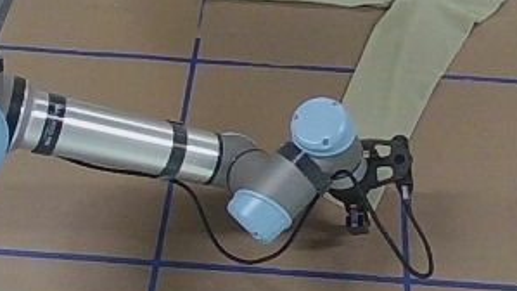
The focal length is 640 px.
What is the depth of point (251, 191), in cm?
79.2
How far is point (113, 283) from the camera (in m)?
1.004
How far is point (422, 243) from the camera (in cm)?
103.7
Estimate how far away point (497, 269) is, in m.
1.020
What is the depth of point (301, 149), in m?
0.798
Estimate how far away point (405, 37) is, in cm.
128.9
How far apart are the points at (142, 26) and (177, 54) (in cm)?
10.1
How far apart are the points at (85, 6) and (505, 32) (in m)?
0.870
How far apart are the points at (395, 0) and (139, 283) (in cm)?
73.8
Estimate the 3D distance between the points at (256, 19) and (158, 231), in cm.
47.8
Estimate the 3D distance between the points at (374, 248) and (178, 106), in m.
0.438
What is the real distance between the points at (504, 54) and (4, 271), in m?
0.984
